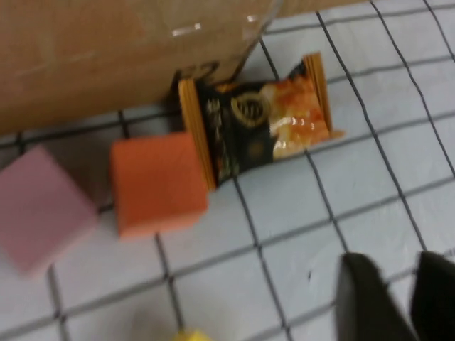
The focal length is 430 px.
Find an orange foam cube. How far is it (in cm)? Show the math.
Pixel: (158, 182)
Endpoints: (152, 136), (166, 230)
Apparent size = sqrt((166 - 152)**2 + (230 - 136)**2) = 95 px
Actual size ~ 4.7 cm
Distance from the camera = focal length * actual size / apparent size = 430 * 4.7 / 95 = 21.3 cm
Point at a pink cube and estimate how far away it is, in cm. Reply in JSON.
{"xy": [39, 209], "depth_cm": 17.9}
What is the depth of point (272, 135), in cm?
23.8
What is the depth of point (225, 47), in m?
0.213
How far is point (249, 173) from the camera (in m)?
0.243
